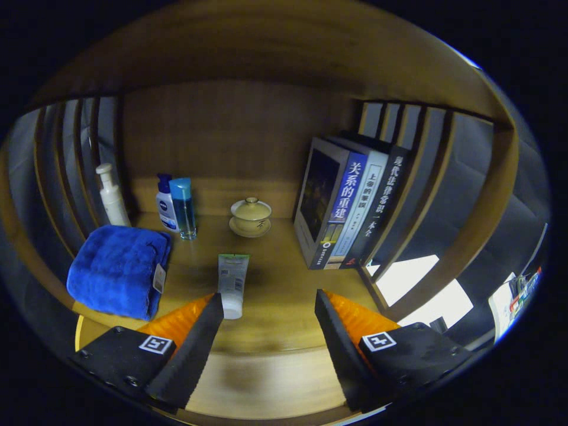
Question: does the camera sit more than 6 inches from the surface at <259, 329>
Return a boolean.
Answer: true

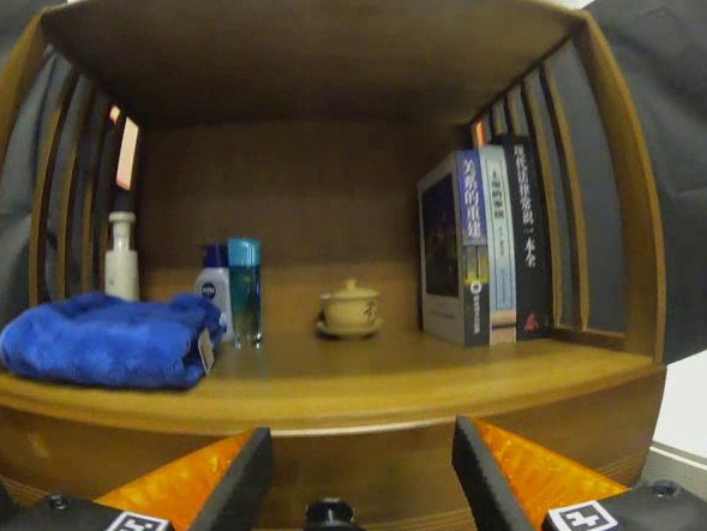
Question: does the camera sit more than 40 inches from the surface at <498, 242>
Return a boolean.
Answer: false

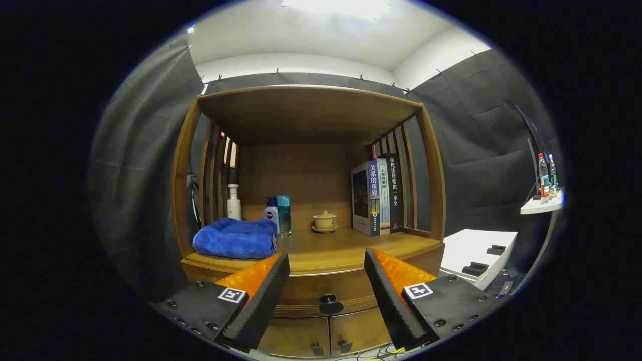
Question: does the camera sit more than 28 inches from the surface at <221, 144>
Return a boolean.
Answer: false

